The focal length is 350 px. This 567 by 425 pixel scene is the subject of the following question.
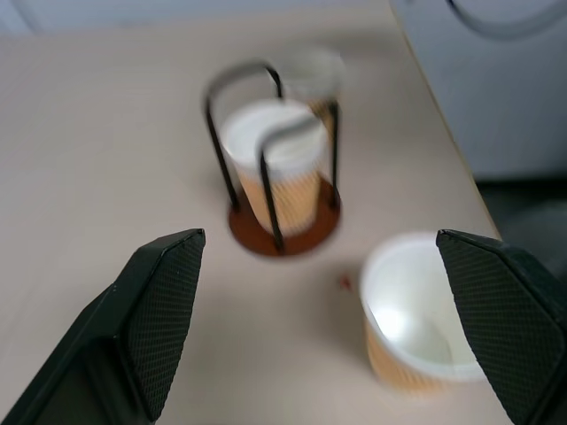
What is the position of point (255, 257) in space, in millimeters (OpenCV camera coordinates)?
(-24, 37, 304)

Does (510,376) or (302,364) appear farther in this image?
(302,364)

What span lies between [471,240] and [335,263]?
0.207 metres

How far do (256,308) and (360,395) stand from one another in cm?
9.6

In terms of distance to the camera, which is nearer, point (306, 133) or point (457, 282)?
point (457, 282)

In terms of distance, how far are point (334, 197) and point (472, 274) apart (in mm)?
242

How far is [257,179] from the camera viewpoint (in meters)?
0.249

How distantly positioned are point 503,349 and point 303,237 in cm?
23.1

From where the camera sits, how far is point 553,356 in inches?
2.40

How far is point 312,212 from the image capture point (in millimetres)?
305

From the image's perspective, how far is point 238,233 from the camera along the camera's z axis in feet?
1.026

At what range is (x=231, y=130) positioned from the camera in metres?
0.263

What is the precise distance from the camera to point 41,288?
30.7 centimetres

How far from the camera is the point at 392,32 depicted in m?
0.526

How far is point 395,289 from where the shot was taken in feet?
0.714

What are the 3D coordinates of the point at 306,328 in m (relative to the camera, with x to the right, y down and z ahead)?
(0.017, 0.084, 0.258)

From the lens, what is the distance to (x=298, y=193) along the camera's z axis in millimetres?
262

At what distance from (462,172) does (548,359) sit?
0.314 metres

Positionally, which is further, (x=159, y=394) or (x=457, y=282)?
(x=457, y=282)

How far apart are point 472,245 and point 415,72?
1.428ft

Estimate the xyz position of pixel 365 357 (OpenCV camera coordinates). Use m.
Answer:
(0.056, 0.099, 0.241)

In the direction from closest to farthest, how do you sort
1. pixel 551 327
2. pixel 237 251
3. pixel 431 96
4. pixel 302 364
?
pixel 551 327
pixel 302 364
pixel 237 251
pixel 431 96

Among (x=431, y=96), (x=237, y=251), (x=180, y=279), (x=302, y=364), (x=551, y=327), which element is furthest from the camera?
(x=431, y=96)
